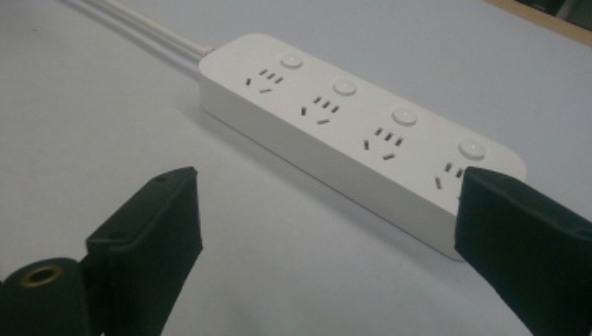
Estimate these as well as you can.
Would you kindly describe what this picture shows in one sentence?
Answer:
A white power strip with four sockets and four round buttons lies on a pale surface, with two dark gripper fingers in the foreground.
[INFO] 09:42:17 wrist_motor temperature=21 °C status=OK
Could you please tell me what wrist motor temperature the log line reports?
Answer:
The log line reports a wrist motor temperature of 21 °C.
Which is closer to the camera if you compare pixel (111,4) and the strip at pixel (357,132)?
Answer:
strip at pixel (357,132)
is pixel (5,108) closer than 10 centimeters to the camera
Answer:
No.
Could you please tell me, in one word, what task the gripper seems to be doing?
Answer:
Reaching
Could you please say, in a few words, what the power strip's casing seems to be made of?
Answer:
Smooth white plastic
